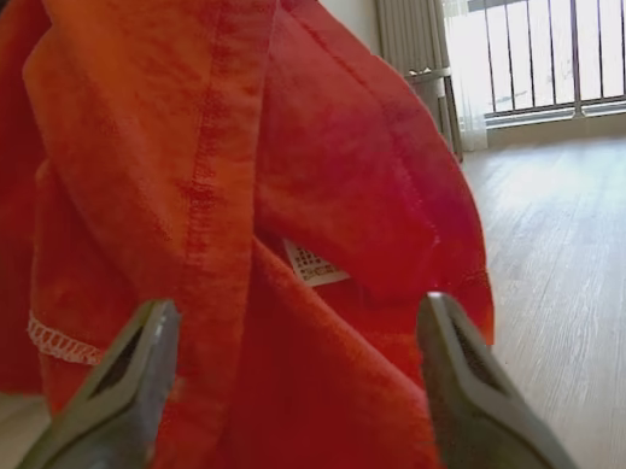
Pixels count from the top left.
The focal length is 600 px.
### Of the spot at pixel (585, 23) and the spot at pixel (597, 154), which lies nearer to the camera?
(A) the spot at pixel (597, 154)
(B) the spot at pixel (585, 23)
A

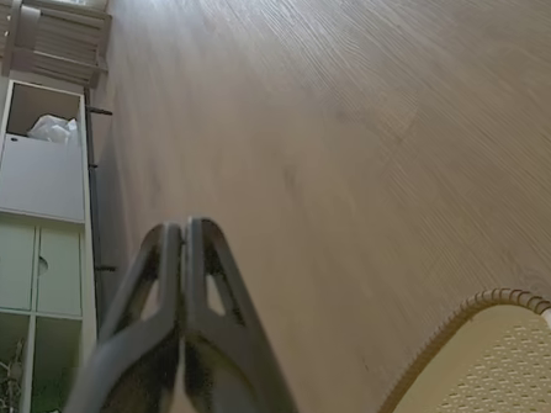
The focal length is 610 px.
### Of the spot at pixel (406, 48) and the spot at pixel (79, 322), which lies nearer to the camera?
(A) the spot at pixel (79, 322)
(B) the spot at pixel (406, 48)
B

